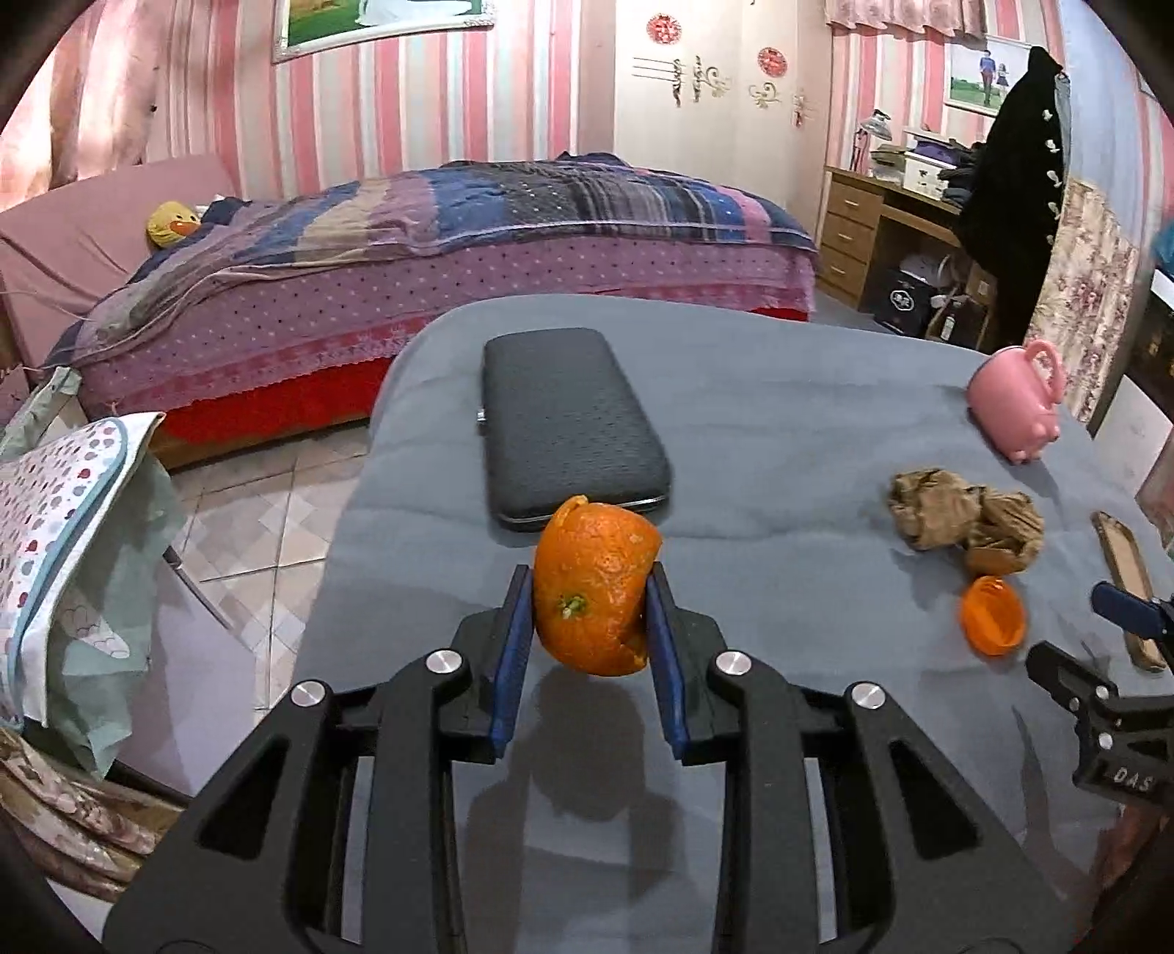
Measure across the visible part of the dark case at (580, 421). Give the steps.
Real size ~ 8.1 cm
Edges: (484, 440), (642, 410)
Size in the image = sqrt((642 - 484)**2 + (440 - 410)**2) = 161 px
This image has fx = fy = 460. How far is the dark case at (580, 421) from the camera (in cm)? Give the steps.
Distance from the camera = focal length * real size / size in the image = 460 * 8.1 / 161 = 23.1 cm
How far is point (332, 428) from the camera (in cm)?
107.1
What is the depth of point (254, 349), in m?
0.781
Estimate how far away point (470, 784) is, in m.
0.111
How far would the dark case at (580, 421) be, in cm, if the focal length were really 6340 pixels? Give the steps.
Distance from the camera = focal length * real size / size in the image = 6340 * 8.1 / 161 = 319.0 cm
